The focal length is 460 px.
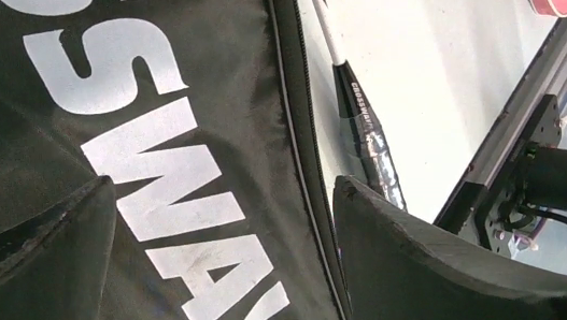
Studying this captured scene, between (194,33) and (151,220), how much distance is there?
8.3 centimetres

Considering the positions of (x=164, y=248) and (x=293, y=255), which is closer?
(x=164, y=248)

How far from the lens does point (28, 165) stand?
0.161 meters

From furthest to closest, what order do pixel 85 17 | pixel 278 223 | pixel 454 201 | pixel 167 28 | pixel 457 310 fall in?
pixel 454 201 → pixel 278 223 → pixel 167 28 → pixel 85 17 → pixel 457 310

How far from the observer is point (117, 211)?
18.8 centimetres

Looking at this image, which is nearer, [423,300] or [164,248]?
[423,300]

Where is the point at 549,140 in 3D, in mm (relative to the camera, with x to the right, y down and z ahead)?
(296, -24, 554)

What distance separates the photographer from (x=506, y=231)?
1.666 ft

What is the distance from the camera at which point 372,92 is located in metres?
0.325

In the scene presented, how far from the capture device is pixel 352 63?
30.3 centimetres

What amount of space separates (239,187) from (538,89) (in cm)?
44.1

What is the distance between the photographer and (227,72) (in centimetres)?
21.0

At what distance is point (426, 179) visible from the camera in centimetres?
39.9

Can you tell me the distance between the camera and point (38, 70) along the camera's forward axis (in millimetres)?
150

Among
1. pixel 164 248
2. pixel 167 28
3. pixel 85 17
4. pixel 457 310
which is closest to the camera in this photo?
pixel 457 310

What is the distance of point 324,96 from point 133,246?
15.0cm

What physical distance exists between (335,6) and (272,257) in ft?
0.504

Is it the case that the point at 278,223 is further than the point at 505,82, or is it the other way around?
the point at 505,82

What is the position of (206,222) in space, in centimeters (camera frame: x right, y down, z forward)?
(-3.7, 2.9, 21.5)

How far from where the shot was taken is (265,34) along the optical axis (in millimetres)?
216

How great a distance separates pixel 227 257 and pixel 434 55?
0.246m

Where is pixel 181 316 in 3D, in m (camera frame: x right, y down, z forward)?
(-0.048, 0.072, 0.214)

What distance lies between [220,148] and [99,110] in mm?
62
